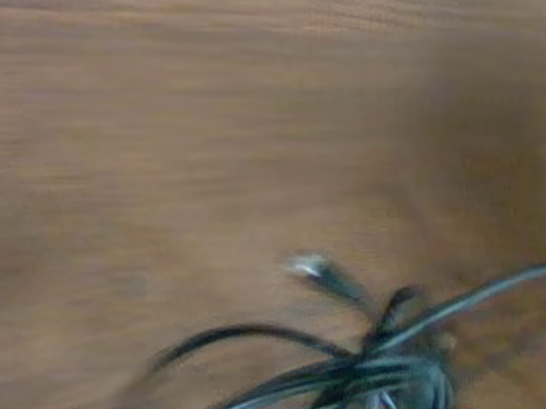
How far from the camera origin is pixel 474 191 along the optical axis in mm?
302

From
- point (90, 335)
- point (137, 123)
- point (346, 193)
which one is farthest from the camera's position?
point (346, 193)

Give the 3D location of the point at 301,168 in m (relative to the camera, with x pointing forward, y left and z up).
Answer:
(0.272, -0.013, 0.015)

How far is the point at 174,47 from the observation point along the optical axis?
269 mm

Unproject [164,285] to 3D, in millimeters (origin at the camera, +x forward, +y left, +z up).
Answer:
(240, 38, -30)

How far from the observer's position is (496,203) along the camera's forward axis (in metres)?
0.305

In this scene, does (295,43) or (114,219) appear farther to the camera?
(295,43)

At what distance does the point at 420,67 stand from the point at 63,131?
16.5 cm

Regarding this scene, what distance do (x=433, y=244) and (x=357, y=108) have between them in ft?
0.234

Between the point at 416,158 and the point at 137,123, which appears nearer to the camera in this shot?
the point at 137,123

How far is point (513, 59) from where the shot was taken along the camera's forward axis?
337 millimetres

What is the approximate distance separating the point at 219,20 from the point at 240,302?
0.119 m

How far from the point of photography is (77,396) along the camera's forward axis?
220 millimetres

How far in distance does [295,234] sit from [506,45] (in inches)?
6.76

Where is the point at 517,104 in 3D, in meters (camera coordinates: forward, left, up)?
(0.329, -0.132, 0.055)

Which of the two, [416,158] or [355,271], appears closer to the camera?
[355,271]

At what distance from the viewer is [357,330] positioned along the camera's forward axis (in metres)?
0.260

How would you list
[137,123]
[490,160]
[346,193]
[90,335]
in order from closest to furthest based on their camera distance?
[90,335] → [137,123] → [346,193] → [490,160]

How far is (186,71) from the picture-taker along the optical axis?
268mm

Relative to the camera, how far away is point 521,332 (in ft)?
0.945

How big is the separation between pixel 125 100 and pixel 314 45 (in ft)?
0.290

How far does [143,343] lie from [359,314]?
0.284ft

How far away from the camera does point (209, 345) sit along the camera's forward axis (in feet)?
0.782
